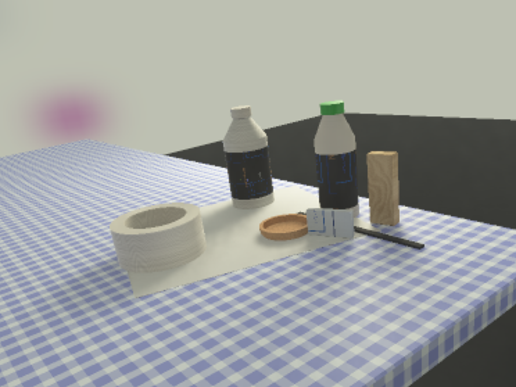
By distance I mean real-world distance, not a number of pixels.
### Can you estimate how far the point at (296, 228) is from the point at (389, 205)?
about 12 cm

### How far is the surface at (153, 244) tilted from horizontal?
about 90 deg

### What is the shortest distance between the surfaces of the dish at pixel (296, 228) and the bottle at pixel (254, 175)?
about 8 cm

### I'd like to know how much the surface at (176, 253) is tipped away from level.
about 90 deg

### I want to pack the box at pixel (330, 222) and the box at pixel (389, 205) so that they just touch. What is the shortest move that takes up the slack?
about 5 cm

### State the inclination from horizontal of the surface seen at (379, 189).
about 90 deg

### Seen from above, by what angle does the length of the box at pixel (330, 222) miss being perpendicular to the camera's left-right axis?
about 58 deg

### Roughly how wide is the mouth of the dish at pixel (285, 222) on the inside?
about 6 cm

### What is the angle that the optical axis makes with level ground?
about 16 deg

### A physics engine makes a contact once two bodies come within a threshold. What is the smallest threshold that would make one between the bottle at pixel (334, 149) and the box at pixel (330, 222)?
about 4 cm

